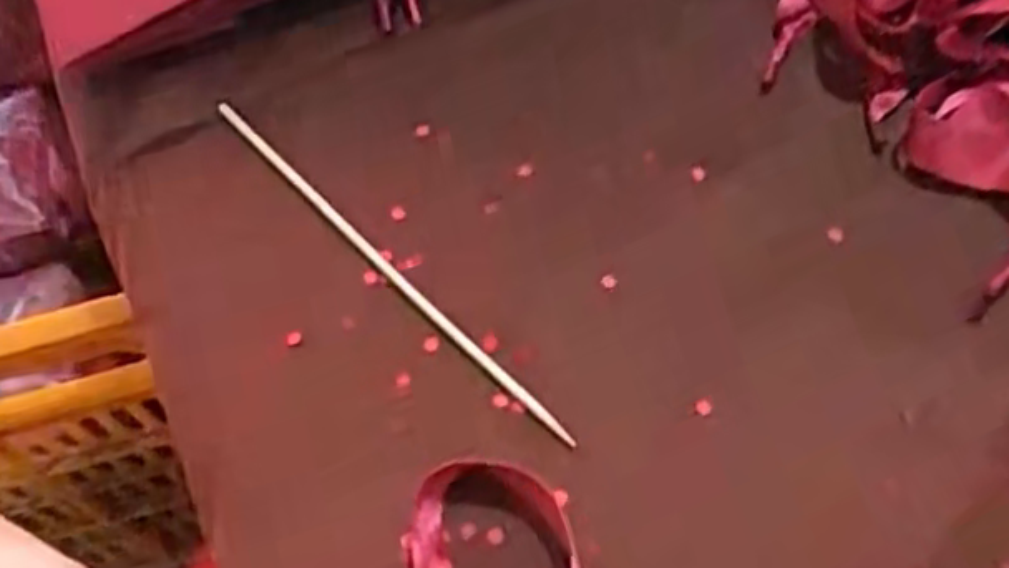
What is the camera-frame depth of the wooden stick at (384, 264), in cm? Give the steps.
Edges: (216, 105), (575, 448)
True size across the line of sight ≈ 18.1 cm
Size in pixels = √((575 - 216)² + (448 - 105)²) = 497 px
Focal length ≈ 1050 px
Depth = focal length · true size / size in pixels = 1050 · 18.1 / 497 = 38.2 cm
